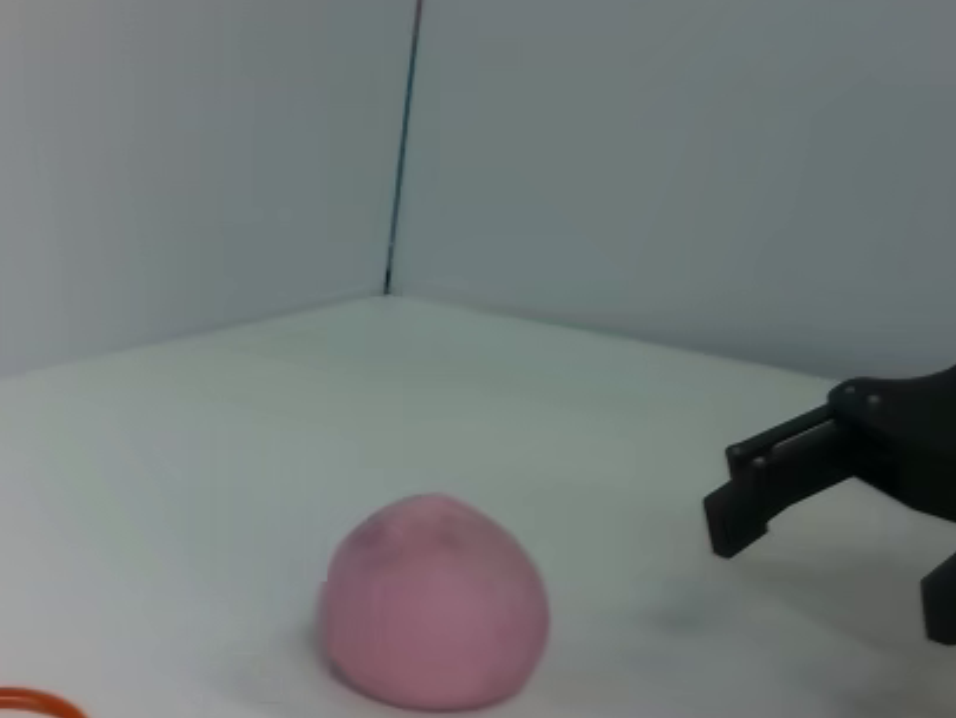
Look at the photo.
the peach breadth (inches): 2.4
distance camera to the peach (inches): 14.2
